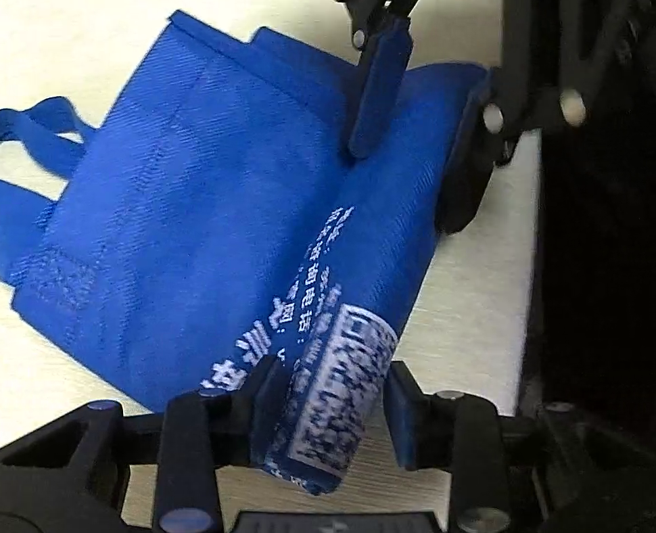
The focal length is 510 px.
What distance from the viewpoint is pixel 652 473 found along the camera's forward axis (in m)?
0.06

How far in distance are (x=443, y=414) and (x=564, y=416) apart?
0.092 ft

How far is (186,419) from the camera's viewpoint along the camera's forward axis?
98 mm

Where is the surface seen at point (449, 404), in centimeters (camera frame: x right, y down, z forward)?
(2.8, 3.2, 11.2)

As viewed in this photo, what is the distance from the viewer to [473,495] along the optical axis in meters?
0.07

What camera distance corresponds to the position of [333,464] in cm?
13.7

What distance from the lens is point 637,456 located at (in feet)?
0.24

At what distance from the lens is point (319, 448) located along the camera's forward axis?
13.6 cm

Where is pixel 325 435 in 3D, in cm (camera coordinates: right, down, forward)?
(-0.1, 4.7, 13.7)

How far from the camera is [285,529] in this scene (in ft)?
0.20

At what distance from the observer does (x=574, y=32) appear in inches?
4.22

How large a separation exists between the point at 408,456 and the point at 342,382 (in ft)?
0.12

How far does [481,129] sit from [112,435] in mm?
125

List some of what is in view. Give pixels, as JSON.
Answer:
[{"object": "blue non-woven shopping bag", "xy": [215, 193]}]
